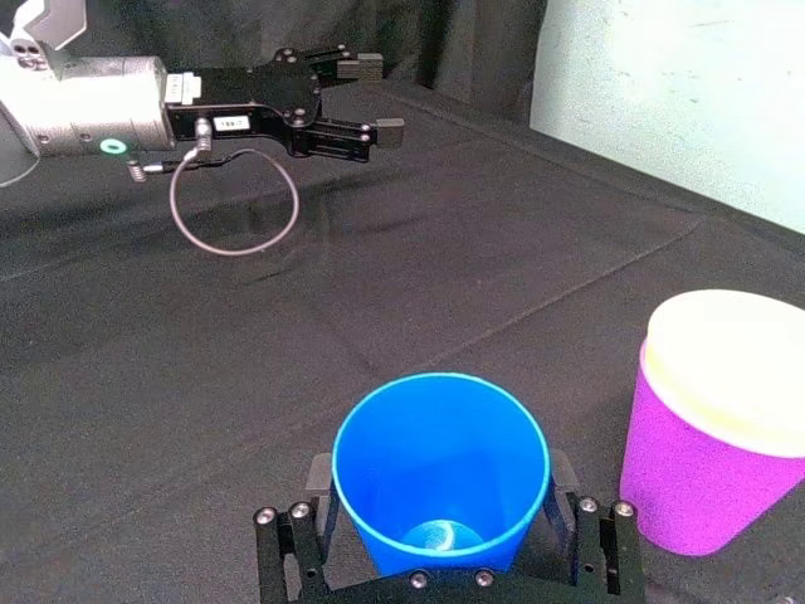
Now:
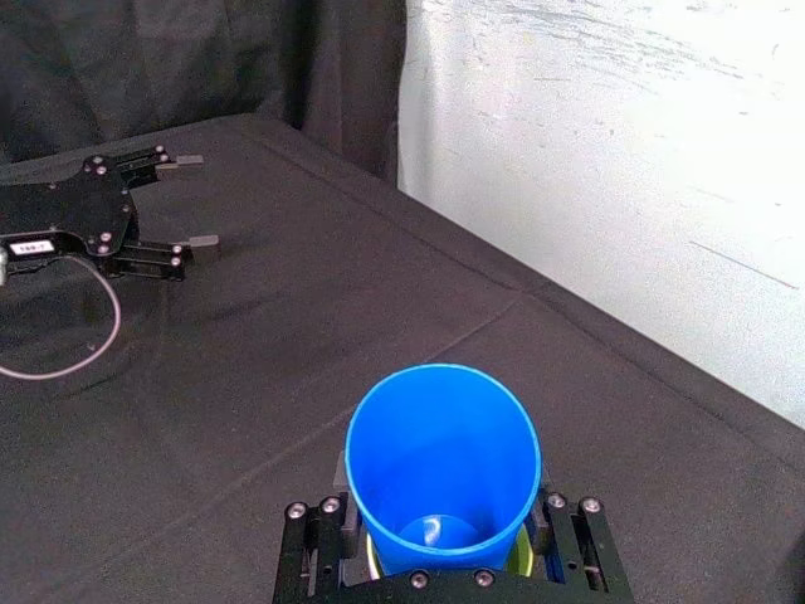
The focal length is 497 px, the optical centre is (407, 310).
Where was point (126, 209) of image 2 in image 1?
[316, 91]
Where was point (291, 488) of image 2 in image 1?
[478, 375]
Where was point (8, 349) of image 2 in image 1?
[187, 248]
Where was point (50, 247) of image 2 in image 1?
[247, 124]
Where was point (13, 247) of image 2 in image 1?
[215, 121]
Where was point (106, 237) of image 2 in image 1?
[300, 112]
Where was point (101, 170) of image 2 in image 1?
[291, 59]
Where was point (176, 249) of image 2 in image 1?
[365, 128]
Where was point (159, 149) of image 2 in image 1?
[340, 47]
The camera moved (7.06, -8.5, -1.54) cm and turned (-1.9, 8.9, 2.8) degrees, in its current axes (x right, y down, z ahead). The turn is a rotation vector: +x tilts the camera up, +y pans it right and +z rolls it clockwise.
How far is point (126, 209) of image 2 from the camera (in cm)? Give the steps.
Same point in image 1: (316, 91)
Lens distortion: small
With the camera's turn undone = (316, 91) rotated by (1.9, -8.9, -2.8) degrees = (219, 68)
Disparity in y = 68 - 209 = -141 px
Pixels from centre = 68 - 310 = -242 px
Depth = (focal length · move down - pixels from centre · move ahead) / disparity = (497 · (-8.5) - (-242) · (-1.54)) / (-141) = (-4224.5 - 372.68) / (-141) = -4597.18 / (-141) = 32.6 cm
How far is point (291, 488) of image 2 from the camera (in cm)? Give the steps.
Same point in image 1: (478, 375)
Lens distortion: small
With the camera's turn undone = (478, 375) rotated by (1.9, -8.9, -2.8) degrees = (403, 356)
Disparity in y = 356 - 488 = -132 px
Pixels from centre = 356 - 310 = 46 px
Depth = (focal length · move down - pixels from centre · move ahead) / disparity = (497 · (-8.5) - 46 · (-1.54)) / (-132) = (-4224.5 - (-70.84)) / (-132) = -4153.66 / (-132) = 31.5 cm
